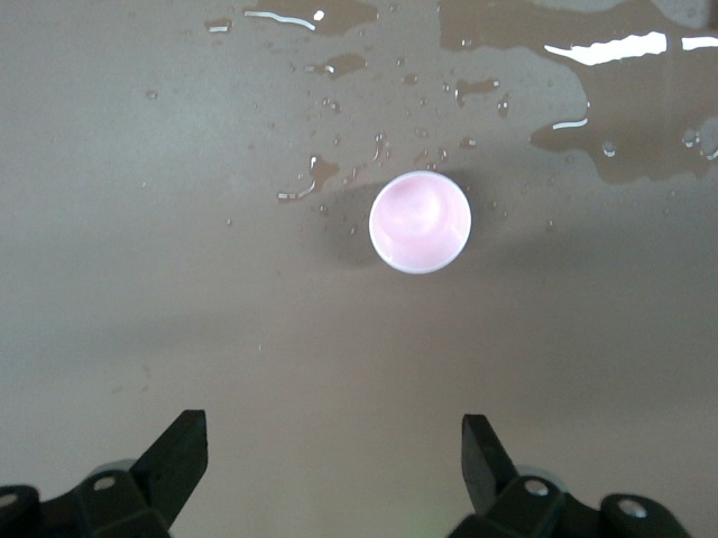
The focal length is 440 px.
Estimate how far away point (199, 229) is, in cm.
41.9
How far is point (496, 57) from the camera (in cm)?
37.1
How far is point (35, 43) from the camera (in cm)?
37.3
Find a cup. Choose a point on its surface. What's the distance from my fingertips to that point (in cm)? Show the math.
Where the fingertips would meet: at (335, 438), depth ≈ 16.4 cm
Cup: at (421, 220), depth ≈ 37.6 cm
Ahead = object depth − fingertip depth = 37.6 − 16.4 = 21.2 cm
Right of the fingertips ≈ 6.1 cm
Down from the fingertips ≈ -10.8 cm
Distance = √(ahead² + right² + down²) = √(21.2² + 6.1² + (-10.8)²) = 24.6 cm
